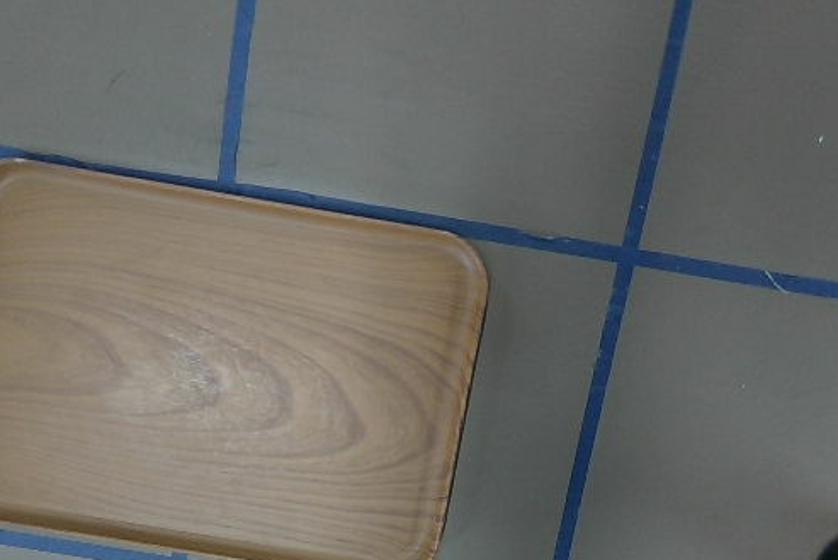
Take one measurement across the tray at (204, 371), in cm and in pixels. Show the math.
True span ≈ 22.3 cm
Edge pixels: (178, 546), (234, 198)
Span in the image = √((234 − 178)² + (546 − 198)²) = 352 px
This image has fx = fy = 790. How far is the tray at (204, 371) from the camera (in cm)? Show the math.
Depth = focal length × true span ÷ span in the image = 790 × 22.3 ÷ 352 = 50.0 cm
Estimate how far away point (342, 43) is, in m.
0.450
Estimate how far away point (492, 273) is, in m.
0.474
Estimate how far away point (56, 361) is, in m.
0.484
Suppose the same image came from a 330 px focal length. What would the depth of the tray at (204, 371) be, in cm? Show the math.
Depth = focal length × true span ÷ span in the image = 330 × 22.3 ÷ 352 = 20.9 cm
